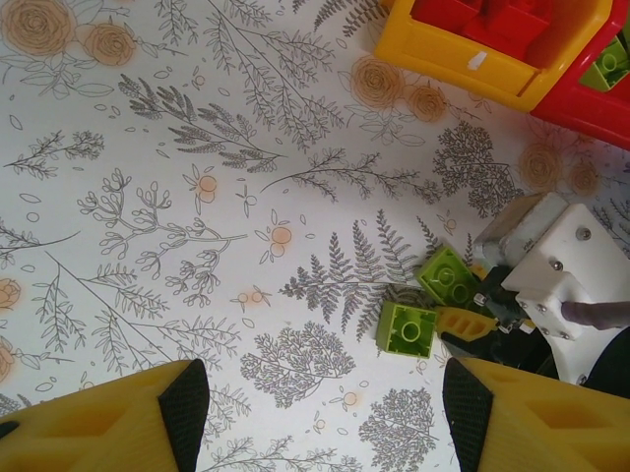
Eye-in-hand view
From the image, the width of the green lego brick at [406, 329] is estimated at 0.036m.
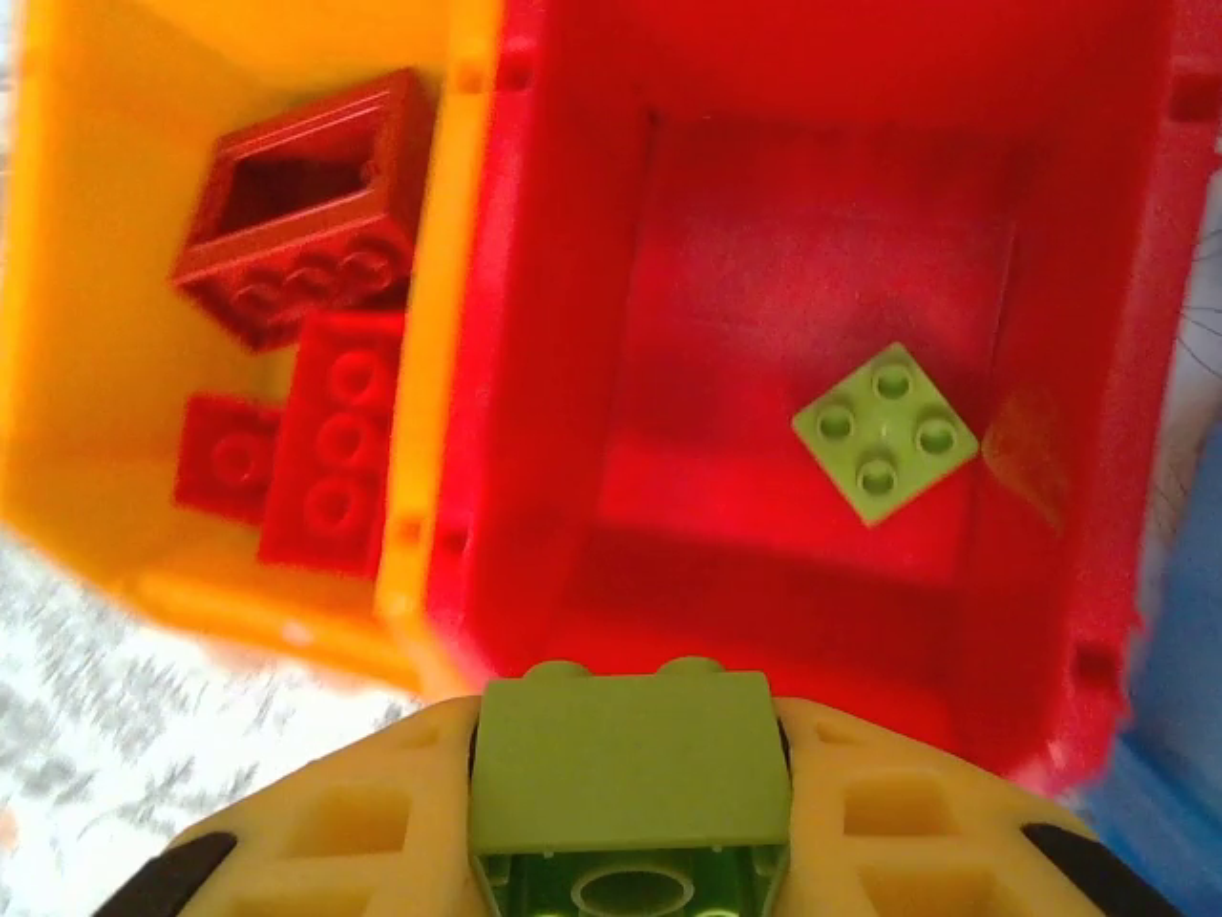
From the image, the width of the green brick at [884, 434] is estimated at 0.032m.
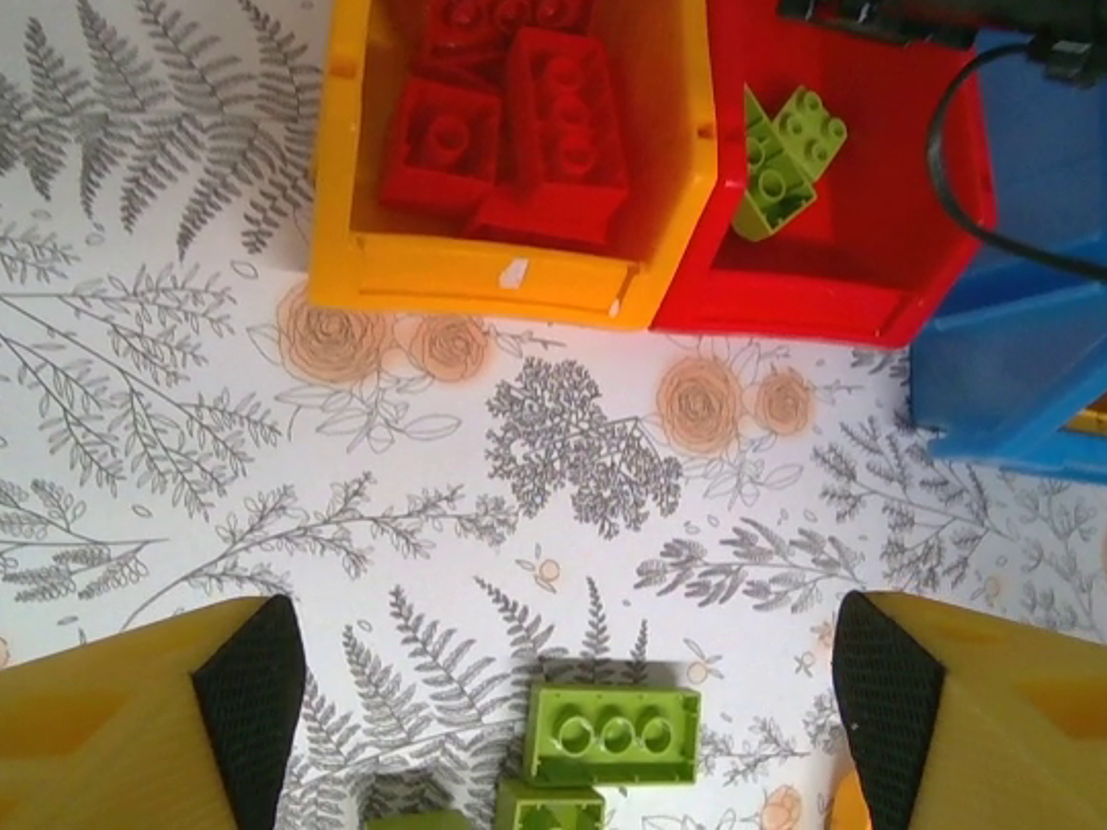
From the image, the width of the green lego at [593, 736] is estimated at 0.034m.
